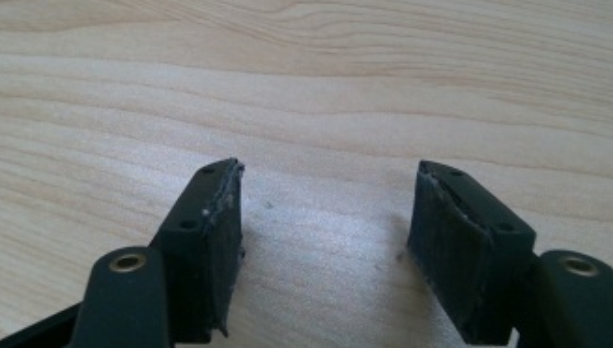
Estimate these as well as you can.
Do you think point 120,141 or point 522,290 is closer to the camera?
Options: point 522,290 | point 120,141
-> point 522,290
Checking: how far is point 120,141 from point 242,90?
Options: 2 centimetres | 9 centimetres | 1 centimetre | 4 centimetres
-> 4 centimetres
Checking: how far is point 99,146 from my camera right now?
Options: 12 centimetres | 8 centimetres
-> 12 centimetres
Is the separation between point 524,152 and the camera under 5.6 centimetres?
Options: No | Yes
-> No
